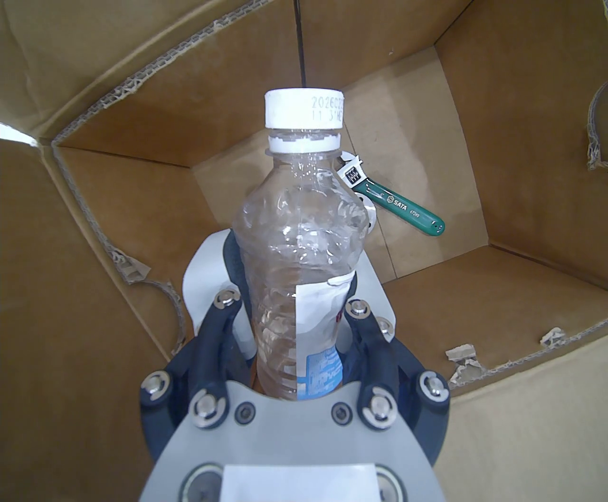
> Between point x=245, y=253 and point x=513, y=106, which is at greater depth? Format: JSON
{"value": "point x=513, y=106"}
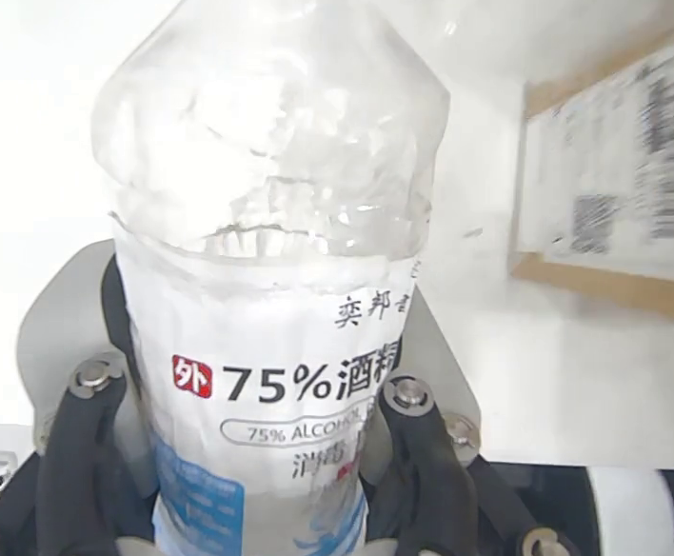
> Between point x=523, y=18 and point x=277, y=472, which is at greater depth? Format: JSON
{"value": "point x=523, y=18"}
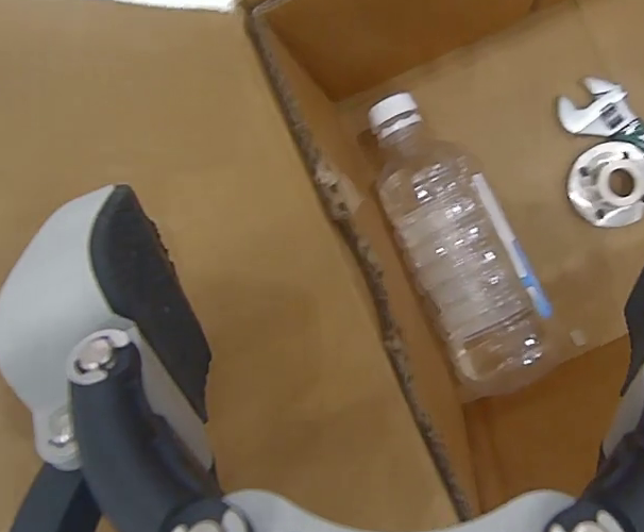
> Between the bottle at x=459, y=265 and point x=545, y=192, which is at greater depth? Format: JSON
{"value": "point x=545, y=192"}
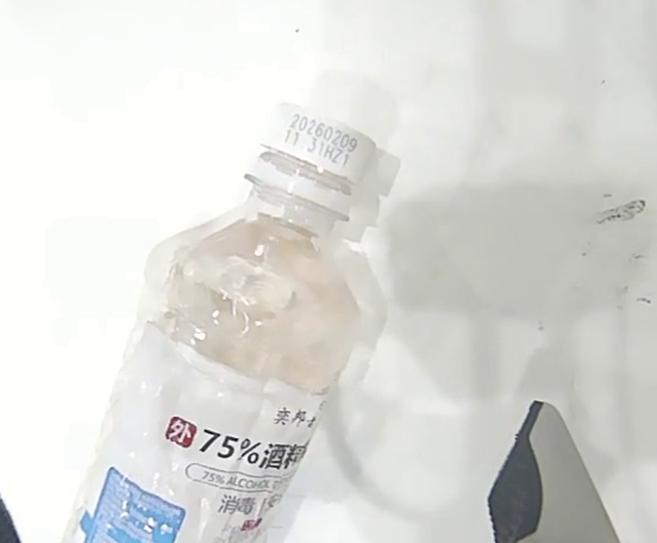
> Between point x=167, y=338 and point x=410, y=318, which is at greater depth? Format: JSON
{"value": "point x=410, y=318"}
